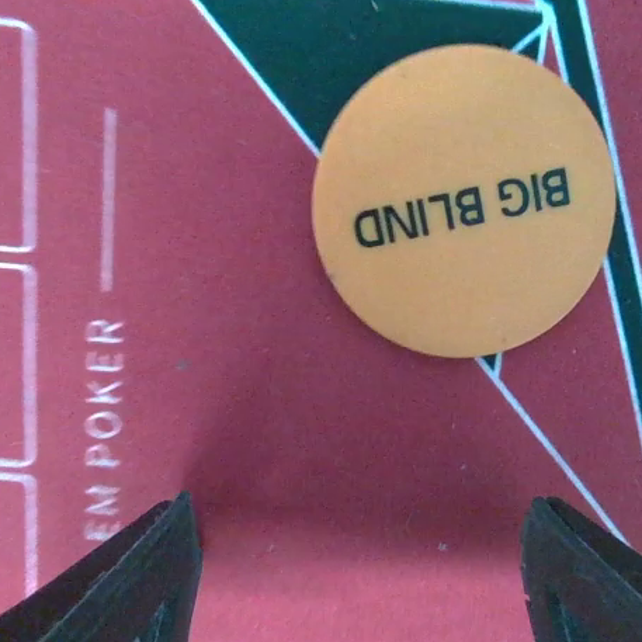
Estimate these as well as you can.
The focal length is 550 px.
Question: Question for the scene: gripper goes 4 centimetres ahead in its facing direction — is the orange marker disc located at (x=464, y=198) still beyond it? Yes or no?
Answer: No

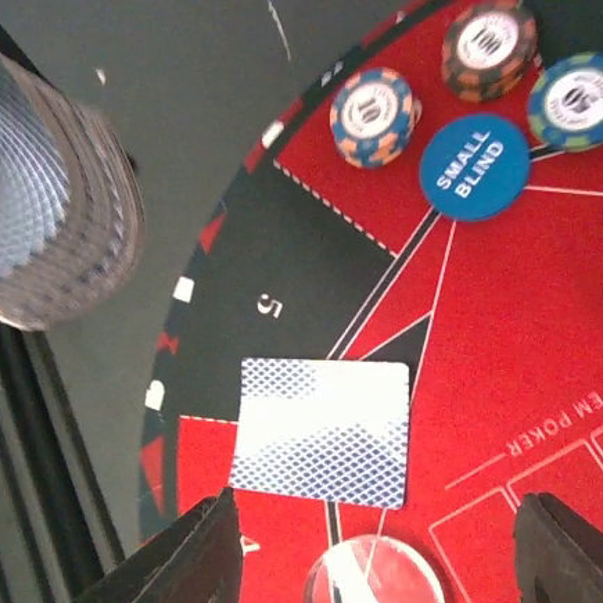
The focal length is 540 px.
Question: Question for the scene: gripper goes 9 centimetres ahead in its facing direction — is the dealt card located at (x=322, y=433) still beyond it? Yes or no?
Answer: Yes

